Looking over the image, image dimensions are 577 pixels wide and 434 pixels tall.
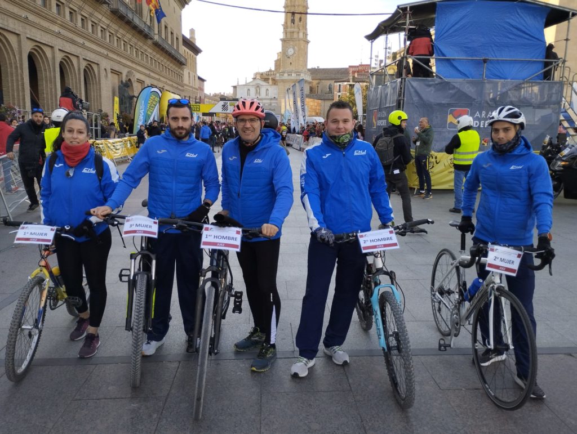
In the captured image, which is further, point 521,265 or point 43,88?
point 43,88

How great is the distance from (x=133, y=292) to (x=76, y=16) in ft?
107

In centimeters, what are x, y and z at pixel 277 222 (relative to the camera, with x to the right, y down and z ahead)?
(-7, 4, 306)

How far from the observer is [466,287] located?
11.9 ft

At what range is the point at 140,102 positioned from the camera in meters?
17.8

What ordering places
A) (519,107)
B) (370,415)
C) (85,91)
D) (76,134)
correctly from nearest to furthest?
(370,415) < (76,134) < (519,107) < (85,91)

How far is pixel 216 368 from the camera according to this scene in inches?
134

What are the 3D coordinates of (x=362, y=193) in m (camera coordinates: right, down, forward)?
(0.52, -0.16, 3.25)

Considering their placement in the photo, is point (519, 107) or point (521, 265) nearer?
point (521, 265)

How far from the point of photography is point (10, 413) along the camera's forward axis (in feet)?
9.26

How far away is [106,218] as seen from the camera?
3273 millimetres

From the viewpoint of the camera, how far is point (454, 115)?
12438 mm

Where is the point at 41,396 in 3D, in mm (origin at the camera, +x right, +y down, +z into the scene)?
(-1627, 1180, 3023)

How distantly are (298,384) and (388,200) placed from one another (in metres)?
1.48

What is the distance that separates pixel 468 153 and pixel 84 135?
774 cm

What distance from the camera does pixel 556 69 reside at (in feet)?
43.6

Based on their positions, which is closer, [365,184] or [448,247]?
[365,184]

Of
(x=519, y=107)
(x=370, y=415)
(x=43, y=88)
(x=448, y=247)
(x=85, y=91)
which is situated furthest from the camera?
(x=85, y=91)

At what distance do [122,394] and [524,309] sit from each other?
8.60ft

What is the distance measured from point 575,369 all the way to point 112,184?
3.75 m

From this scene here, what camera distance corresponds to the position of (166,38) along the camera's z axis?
57.2 metres

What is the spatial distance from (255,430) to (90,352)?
1.60m

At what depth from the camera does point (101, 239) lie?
3588mm
